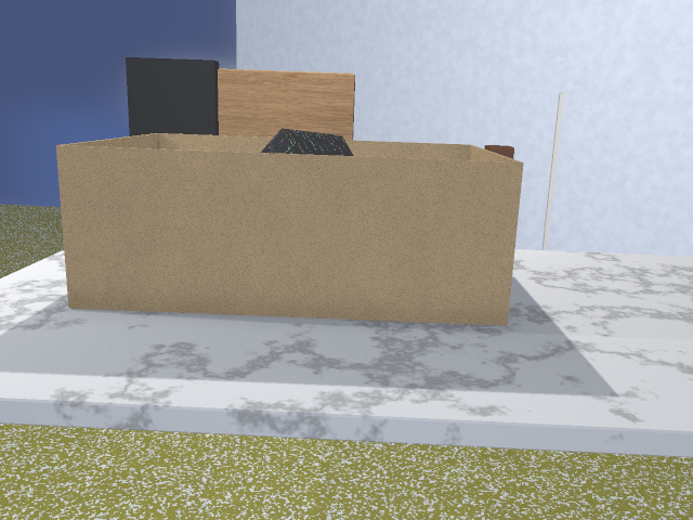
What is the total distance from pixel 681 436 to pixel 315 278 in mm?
460

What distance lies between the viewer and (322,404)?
60.7cm

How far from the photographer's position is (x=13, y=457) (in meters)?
1.77

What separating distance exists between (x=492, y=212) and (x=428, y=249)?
9.5cm

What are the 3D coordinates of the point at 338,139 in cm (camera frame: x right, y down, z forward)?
(-1.4, -20.7, 106.4)

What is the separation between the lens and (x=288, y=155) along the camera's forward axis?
79.6cm

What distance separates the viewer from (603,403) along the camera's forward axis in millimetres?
628

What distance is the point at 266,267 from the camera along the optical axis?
0.83 metres

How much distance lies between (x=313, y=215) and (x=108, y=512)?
44.95 inches

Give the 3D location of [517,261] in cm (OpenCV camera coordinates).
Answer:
(33.6, 0.3, 121.8)

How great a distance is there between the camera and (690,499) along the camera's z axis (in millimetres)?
1664

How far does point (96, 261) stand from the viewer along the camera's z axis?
2.747ft

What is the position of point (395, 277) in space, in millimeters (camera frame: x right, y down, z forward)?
(66, 24, 830)

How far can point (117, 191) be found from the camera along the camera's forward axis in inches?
32.03

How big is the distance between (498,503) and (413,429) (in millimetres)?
1192

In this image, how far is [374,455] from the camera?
1.83 metres

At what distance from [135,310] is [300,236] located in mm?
250

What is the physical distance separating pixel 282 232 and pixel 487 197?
27.2cm
